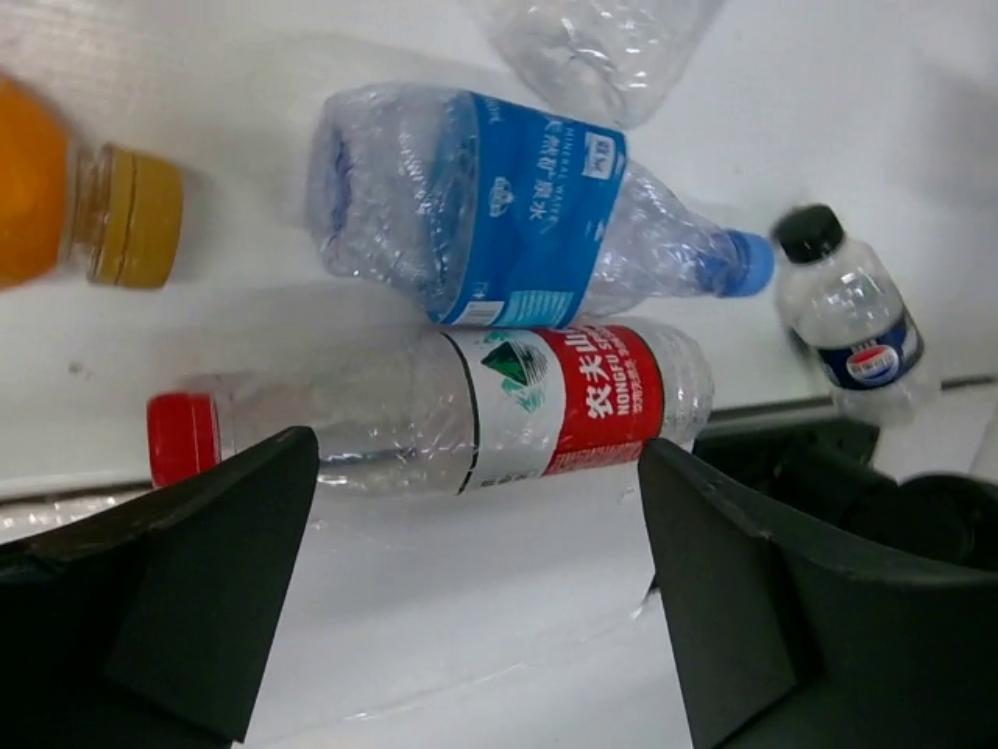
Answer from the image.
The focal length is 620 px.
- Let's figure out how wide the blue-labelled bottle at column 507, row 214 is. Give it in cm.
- 7.7 centimeters
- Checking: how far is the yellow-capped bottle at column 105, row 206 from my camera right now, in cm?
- 16.3 centimeters
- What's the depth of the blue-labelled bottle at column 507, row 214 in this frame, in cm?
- 21.4 centimeters
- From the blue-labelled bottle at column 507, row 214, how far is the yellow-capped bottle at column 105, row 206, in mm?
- 121 millimeters
